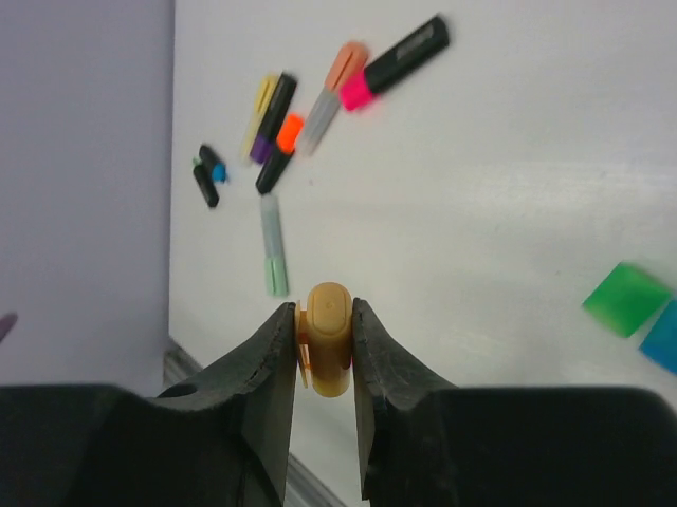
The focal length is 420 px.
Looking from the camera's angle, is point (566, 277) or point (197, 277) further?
point (197, 277)

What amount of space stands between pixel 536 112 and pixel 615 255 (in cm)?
9.4

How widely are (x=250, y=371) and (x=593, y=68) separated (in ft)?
0.791

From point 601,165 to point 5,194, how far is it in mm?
690

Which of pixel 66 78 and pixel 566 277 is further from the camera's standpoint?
pixel 66 78

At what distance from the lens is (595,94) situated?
0.727ft

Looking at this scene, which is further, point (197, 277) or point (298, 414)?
point (197, 277)

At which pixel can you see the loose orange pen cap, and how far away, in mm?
(329, 336), 131 mm

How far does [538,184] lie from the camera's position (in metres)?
0.247

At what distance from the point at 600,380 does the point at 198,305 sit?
0.547 meters

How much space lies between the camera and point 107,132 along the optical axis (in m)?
0.621

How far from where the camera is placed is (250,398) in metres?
0.072

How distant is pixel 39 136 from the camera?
1.945 feet

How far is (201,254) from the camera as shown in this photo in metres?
0.613

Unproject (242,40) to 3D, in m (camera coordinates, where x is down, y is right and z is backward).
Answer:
(-0.262, -0.119, -0.503)

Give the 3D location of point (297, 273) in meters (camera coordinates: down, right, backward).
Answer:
(0.018, -0.046, -0.454)

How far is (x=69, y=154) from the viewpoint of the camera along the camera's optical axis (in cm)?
59.7

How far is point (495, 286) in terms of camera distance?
0.271 m
